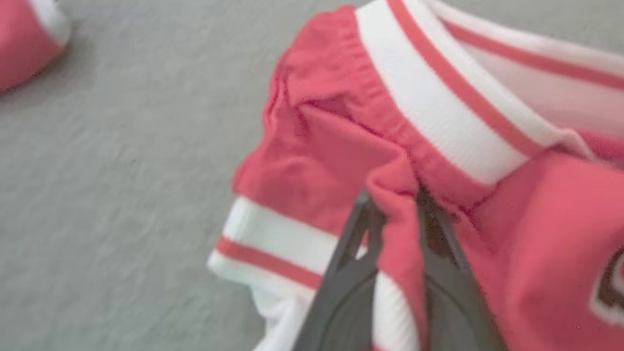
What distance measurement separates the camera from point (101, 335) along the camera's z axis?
118 mm

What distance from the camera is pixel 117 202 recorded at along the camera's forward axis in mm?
144

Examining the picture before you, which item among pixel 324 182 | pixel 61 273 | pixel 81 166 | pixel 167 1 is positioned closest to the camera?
pixel 324 182

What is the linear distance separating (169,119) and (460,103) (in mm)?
107

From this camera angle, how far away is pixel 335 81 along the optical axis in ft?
0.34

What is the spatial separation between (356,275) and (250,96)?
0.335 feet

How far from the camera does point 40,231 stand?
14.3 cm

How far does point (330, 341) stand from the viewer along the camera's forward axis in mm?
66

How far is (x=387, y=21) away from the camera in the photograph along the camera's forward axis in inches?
3.96

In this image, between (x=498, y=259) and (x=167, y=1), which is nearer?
(x=498, y=259)

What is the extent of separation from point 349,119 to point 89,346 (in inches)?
3.21

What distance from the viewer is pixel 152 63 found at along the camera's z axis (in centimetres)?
18.8

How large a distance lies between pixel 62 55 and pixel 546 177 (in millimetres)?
196

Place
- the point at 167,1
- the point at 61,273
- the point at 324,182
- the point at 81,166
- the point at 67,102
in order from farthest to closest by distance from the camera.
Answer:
the point at 167,1 → the point at 67,102 → the point at 81,166 → the point at 61,273 → the point at 324,182

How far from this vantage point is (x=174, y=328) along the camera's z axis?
11.5 centimetres

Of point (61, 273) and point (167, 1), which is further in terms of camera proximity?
point (167, 1)

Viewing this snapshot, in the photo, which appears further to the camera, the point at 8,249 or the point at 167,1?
the point at 167,1

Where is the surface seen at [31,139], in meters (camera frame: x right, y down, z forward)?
(-0.094, -0.013, 0.170)

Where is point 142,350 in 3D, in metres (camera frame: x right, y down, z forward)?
(-0.038, 0.040, 0.113)

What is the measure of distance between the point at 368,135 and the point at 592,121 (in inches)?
2.10

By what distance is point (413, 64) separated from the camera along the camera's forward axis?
0.10m

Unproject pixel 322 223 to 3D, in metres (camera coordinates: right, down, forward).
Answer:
(0.003, 0.011, 0.105)

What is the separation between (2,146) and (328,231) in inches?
5.05
